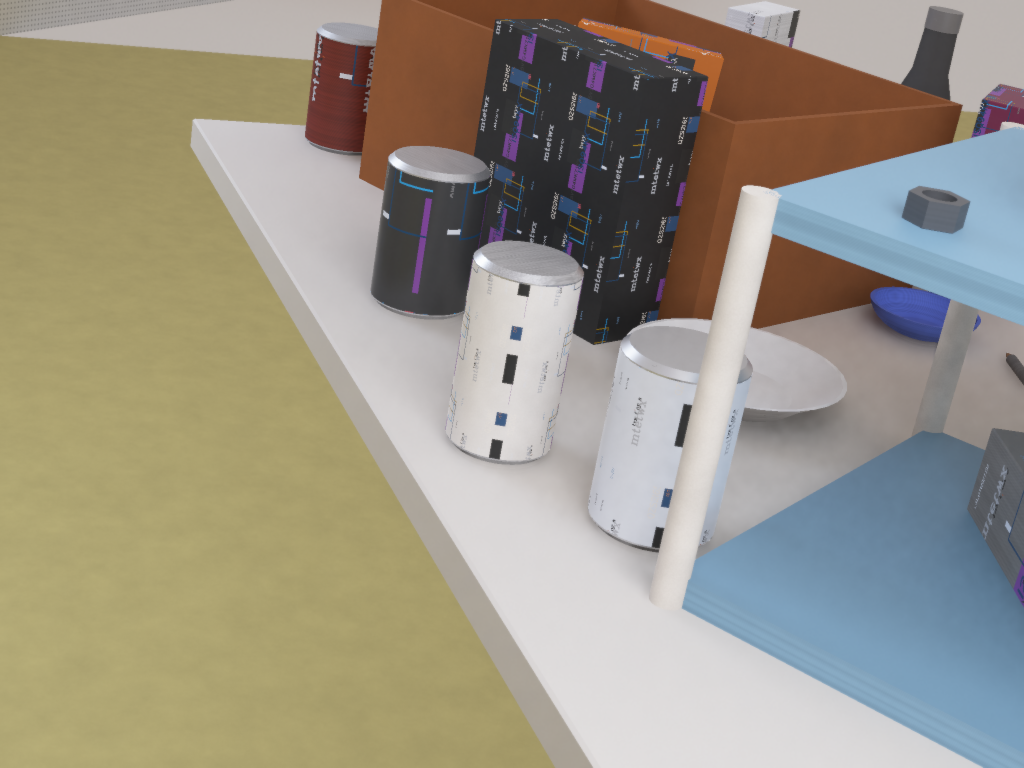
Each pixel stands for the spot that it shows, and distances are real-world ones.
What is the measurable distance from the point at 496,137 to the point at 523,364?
1.085ft

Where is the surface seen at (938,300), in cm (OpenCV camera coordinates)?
(35.6, -7.0, 134.4)

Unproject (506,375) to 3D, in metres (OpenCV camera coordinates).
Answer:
(-0.003, -0.005, 0.942)

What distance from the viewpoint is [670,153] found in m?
1.141

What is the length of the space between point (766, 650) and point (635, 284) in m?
0.413

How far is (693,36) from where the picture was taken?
1.525 m

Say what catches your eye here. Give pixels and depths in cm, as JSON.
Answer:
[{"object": "can", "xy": [513, 351], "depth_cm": 93.6}]

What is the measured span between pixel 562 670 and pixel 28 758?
1.507 metres

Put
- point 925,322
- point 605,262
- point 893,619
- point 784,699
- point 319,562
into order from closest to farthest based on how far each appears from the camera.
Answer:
point 784,699, point 893,619, point 605,262, point 925,322, point 319,562

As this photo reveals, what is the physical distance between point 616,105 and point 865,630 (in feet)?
1.472

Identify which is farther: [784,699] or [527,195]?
[527,195]

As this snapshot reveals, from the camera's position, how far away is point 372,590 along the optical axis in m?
2.604

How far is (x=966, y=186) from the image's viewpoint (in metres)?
0.840

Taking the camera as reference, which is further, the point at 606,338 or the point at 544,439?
the point at 606,338

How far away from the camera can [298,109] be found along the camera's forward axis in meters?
5.242

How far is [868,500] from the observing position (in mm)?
966

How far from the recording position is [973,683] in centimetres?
79.2

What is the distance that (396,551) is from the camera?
2.731 metres
